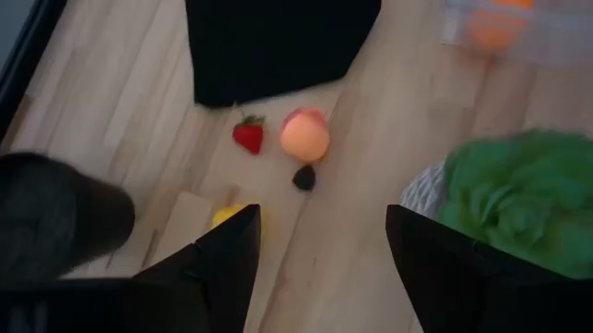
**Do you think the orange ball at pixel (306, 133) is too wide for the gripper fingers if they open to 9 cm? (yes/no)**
no

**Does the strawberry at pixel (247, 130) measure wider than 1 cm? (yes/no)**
yes

